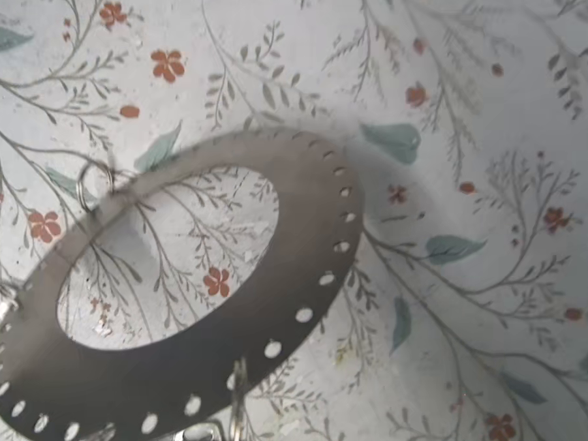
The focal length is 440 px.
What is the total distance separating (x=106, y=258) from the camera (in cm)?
20.4

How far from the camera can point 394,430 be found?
233mm

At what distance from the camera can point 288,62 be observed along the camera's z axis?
22.7 cm

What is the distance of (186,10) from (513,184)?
7.51 inches

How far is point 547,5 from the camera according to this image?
259 mm

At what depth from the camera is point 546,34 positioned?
10.17 inches

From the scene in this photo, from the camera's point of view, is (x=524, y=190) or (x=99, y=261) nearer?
(x=99, y=261)

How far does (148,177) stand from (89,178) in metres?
0.029

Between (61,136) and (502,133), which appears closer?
(61,136)

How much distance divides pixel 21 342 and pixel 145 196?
8.3 centimetres

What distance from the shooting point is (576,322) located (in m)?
0.257

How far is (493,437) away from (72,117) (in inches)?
10.33

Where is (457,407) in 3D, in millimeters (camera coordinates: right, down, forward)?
(81, 90, 241)

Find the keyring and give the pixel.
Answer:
(102,391)

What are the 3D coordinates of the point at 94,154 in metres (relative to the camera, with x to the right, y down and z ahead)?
(-0.099, -0.030, 0.204)

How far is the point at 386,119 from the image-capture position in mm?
237

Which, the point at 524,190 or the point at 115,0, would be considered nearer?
the point at 115,0

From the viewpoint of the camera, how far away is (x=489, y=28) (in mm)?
251
